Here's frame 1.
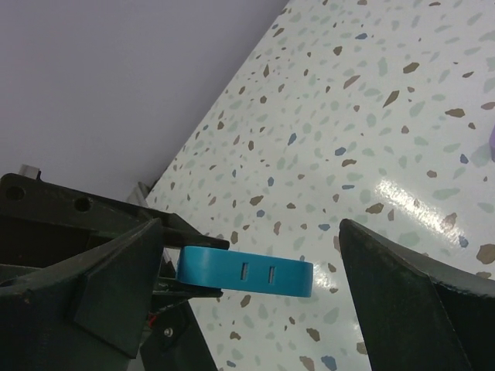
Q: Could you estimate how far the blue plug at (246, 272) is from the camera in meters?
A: 0.131 meters
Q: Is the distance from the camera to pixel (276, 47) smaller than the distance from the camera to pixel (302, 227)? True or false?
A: false
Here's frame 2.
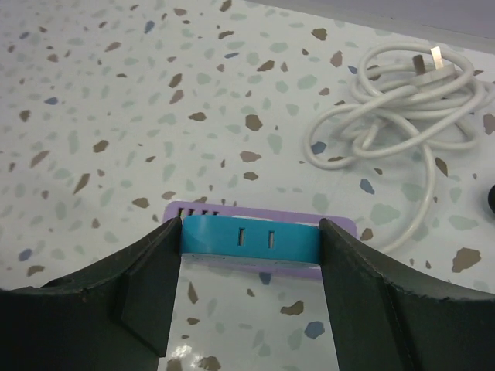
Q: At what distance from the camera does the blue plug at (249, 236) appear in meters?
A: 0.127 meters
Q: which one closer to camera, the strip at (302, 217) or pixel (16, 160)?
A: the strip at (302, 217)
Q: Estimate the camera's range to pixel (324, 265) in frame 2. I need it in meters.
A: 0.134 meters
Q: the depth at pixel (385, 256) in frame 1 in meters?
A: 0.098 meters
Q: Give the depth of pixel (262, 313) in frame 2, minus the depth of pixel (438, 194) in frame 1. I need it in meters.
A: -0.062 meters
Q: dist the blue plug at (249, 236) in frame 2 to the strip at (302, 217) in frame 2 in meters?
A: 0.117 meters
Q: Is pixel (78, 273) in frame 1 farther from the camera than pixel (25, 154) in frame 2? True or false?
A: false
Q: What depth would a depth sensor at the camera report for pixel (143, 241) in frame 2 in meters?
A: 0.110 meters
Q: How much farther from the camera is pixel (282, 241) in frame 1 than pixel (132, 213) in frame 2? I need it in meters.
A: 0.111 meters
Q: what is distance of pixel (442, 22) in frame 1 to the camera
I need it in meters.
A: 0.375 meters
